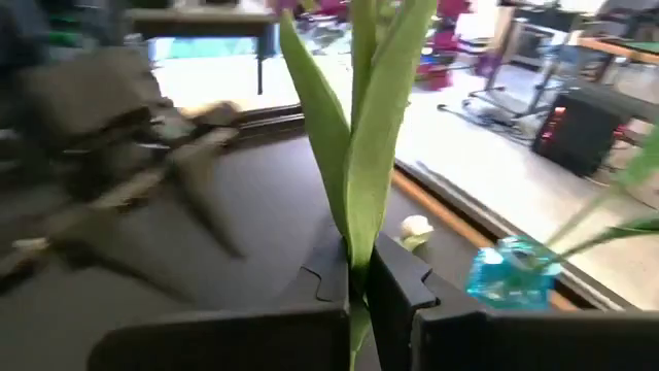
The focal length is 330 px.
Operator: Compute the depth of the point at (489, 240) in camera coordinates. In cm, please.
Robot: 48.5 cm.
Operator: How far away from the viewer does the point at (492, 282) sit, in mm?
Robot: 298 mm.
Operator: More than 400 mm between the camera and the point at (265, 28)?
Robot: Yep.
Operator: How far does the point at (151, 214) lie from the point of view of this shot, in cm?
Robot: 44.5 cm.
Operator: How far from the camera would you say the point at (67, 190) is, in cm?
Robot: 17.9 cm.
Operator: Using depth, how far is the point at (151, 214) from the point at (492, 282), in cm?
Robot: 41.7 cm.
